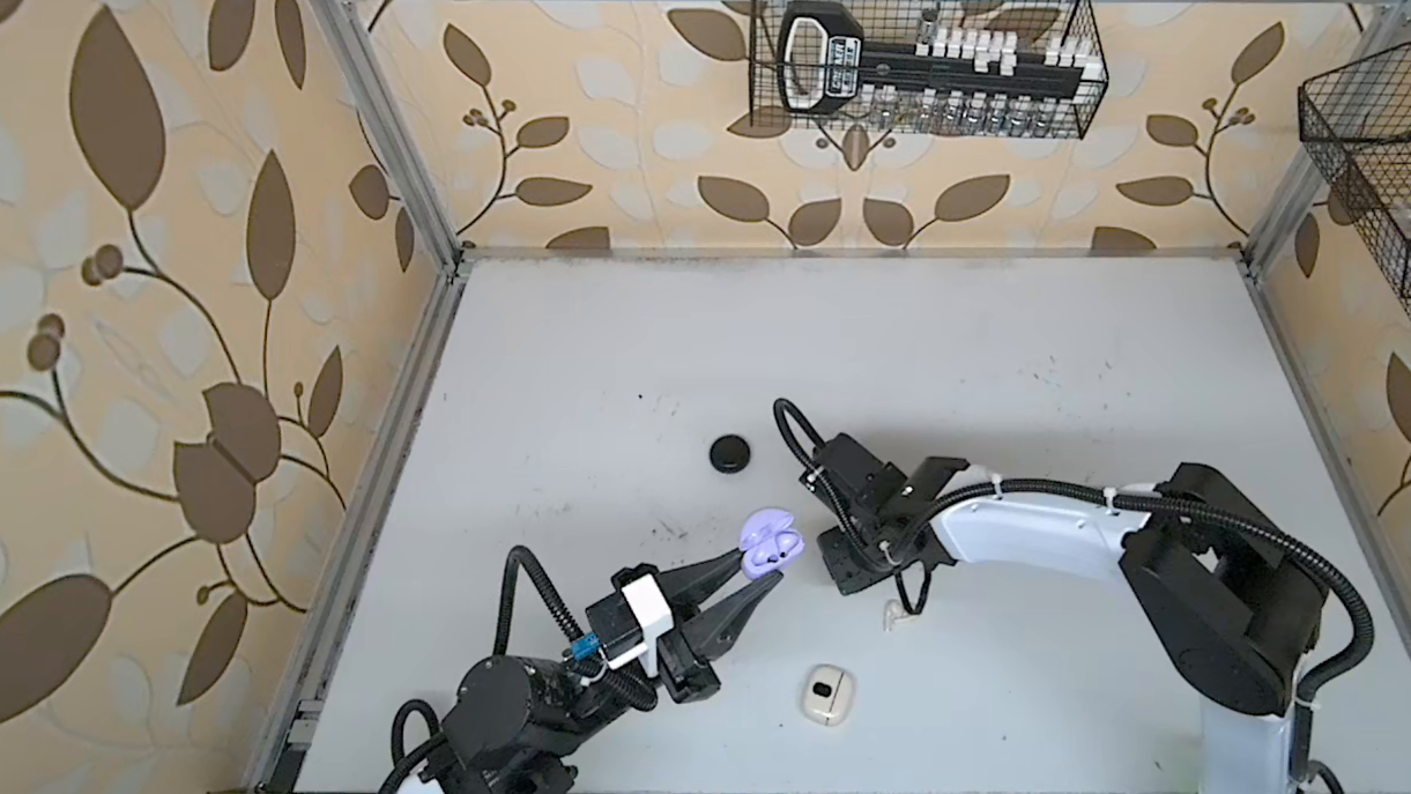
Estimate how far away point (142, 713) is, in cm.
71.0
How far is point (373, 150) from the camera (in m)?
1.085
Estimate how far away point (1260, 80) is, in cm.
103.7
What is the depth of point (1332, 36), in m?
0.998
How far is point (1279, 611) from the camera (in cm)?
50.5
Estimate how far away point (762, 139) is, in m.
1.118
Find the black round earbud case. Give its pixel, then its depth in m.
(729, 453), 1.010 m
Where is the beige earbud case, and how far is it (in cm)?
(827, 696), 81.9 cm
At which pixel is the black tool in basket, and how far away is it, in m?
(824, 64), 0.853 m
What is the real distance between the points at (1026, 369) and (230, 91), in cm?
92.6
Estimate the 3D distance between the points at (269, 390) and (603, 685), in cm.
55.5
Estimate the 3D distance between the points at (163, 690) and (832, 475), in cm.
60.0
